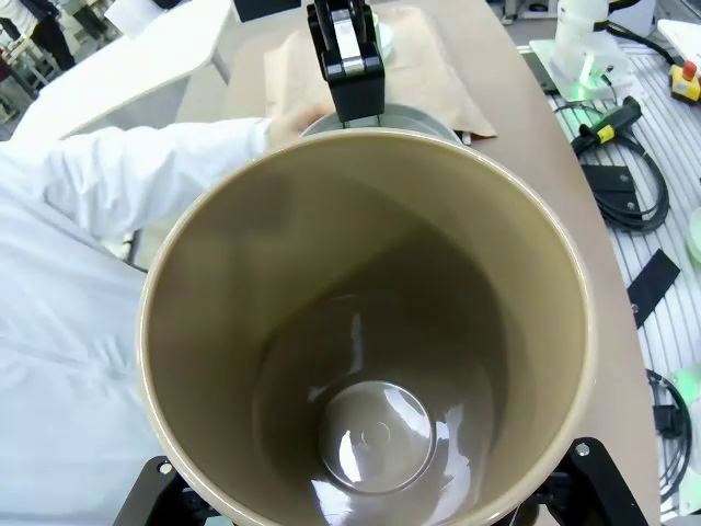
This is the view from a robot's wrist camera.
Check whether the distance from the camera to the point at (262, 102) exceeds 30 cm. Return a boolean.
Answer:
true
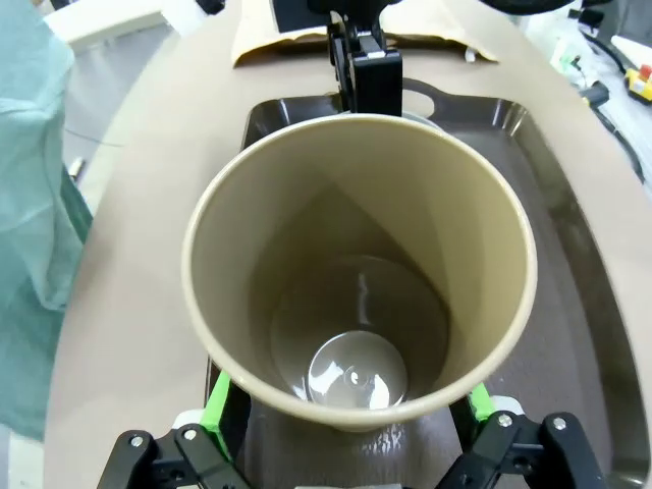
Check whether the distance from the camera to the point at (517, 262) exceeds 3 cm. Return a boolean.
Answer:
true
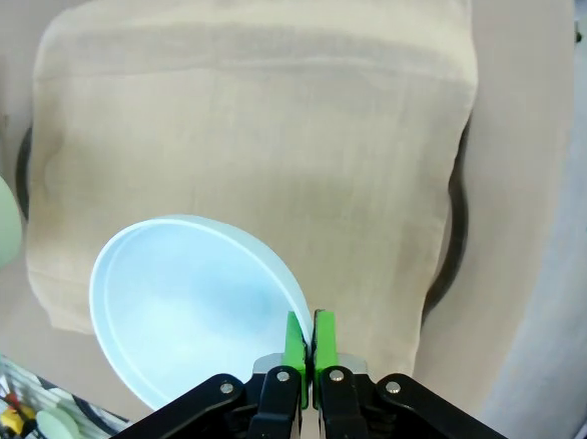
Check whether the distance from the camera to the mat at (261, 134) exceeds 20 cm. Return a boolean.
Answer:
true
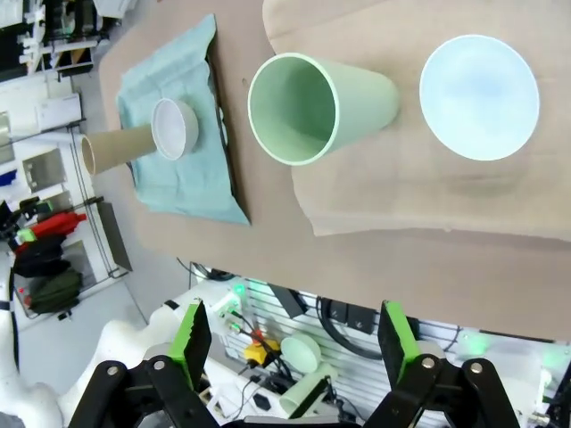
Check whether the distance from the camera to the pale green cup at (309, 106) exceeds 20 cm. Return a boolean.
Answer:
true
